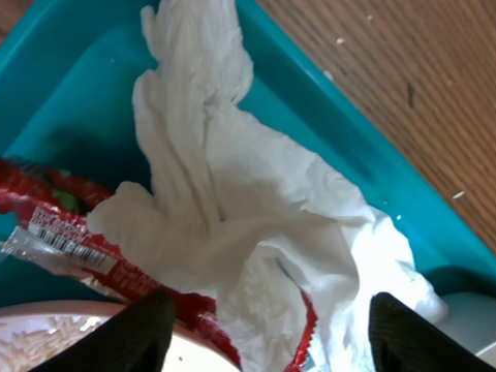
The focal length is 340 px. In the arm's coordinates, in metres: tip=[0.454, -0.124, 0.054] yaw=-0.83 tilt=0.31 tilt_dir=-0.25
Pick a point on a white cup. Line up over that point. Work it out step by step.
White cup: at (491, 335)
Spot straight below the gripper: (236, 227)
Error right in the picture ≈ 0.102 m
Error up in the picture ≈ -0.041 m
Picture right, in the arm's axes = (cos(yaw), sin(yaw)) = (cos(-0.83), sin(-0.83)) = (0.675, -0.738)
Picture up, in the arm's axes = (-sin(yaw), cos(yaw)) = (0.738, 0.675)
Move = error right * picture right + error up * picture up = 0.102 * (0.675, -0.738) + (-0.041) * (0.738, 0.675) = (0.039, -0.103) m
Target = tip + move = (0.454, -0.124) + (0.039, -0.103) = (0.493, -0.227) m
Length of the move = sqrt(0.039^2 + (-0.103)^2) = 0.110 m
Lined up to begin with (within 0.02 m)? 0.110 >= 0.02, so no
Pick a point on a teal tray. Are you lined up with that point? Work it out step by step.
Teal tray: at (42, 107)
Spot straight below the gripper: (236, 227)
Error right in the picture ≈ -0.067 m
Error up in the picture ≈ 0.052 m
Picture right, in the arm's axes = (cos(yaw), sin(yaw)) = (cos(-0.83), sin(-0.83)) = (0.675, -0.738)
Picture up, in the arm's axes = (-sin(yaw), cos(yaw)) = (0.738, 0.675)
Move = error right * picture right + error up * picture up = -0.067 * (0.675, -0.738) + 0.052 * (0.738, 0.675) = (-0.007, 0.085) m
Target = tip + move = (0.454, -0.124) + (-0.007, 0.085) = (0.447, -0.039) m
Length of the move = sqrt((-0.007)^2 + 0.085^2) = 0.085 m
Lined up (within 0.02 m)? 0.085 >= 0.02, so no
